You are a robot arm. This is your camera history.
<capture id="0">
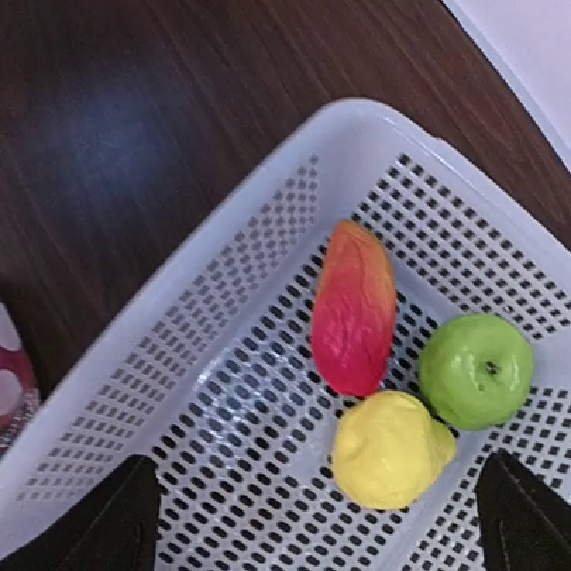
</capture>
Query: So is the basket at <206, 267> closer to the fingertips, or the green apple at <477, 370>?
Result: The basket.
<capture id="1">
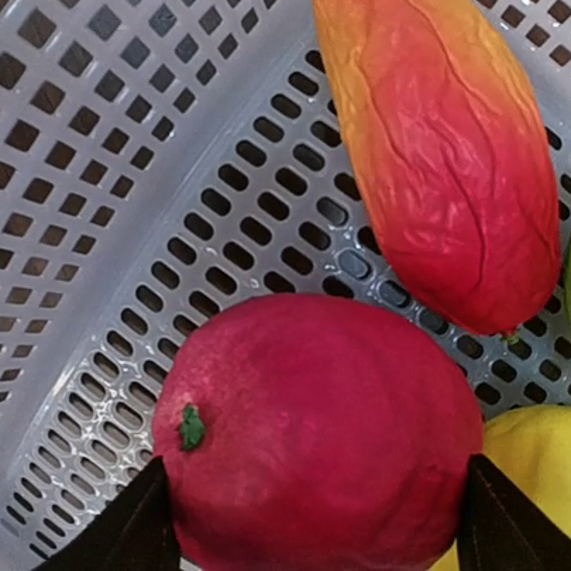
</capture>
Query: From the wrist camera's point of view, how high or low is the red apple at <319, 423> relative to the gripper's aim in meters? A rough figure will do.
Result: Up 0.03 m.
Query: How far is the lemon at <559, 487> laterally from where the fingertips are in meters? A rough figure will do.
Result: Right 0.06 m.
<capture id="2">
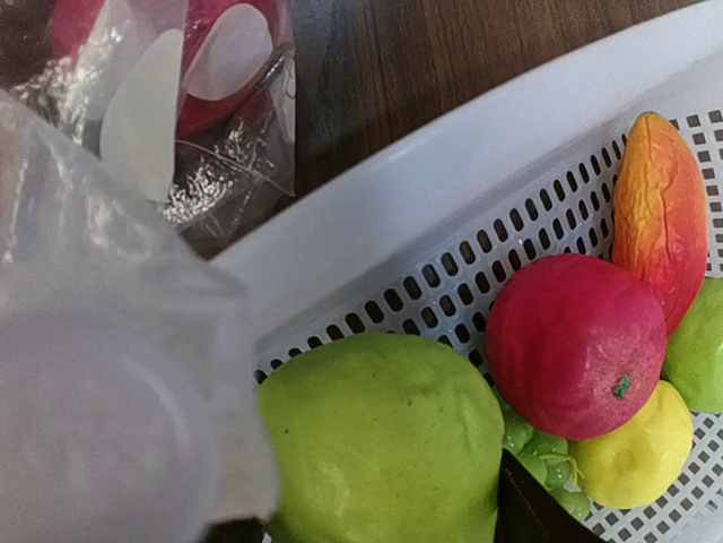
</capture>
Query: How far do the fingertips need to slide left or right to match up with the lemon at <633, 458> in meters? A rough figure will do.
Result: Right 0.13 m.
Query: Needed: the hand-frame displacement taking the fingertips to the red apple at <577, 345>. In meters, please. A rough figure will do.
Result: Right 0.07 m, up 0.02 m, forward 0.03 m.
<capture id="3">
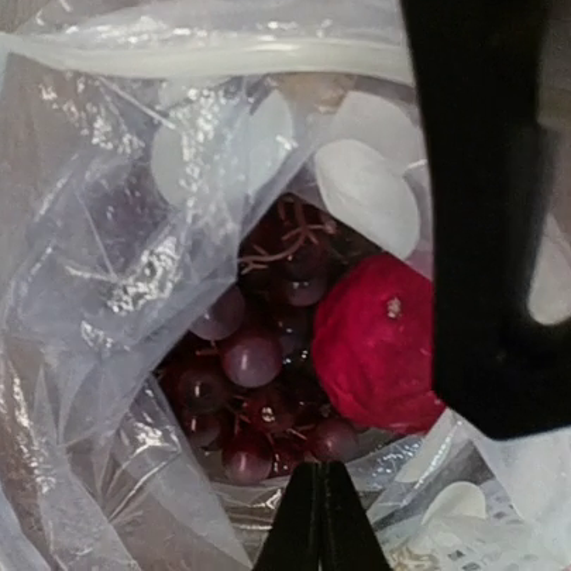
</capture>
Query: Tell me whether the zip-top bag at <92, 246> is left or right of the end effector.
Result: Left.
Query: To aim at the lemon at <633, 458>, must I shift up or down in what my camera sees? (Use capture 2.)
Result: Down.
